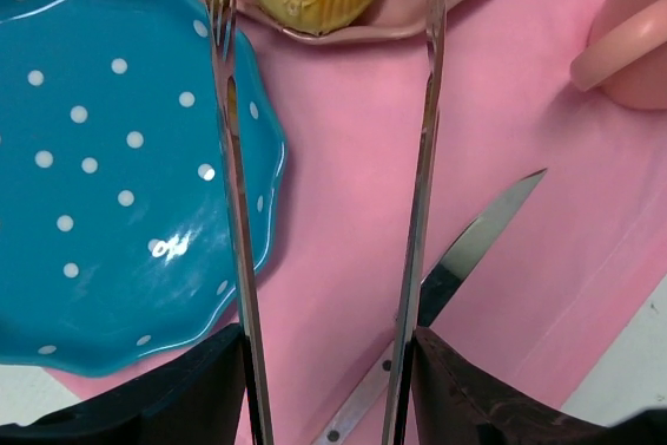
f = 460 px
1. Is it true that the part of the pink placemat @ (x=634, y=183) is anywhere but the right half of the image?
No.
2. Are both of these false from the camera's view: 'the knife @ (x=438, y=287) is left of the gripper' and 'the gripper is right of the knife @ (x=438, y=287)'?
Yes.
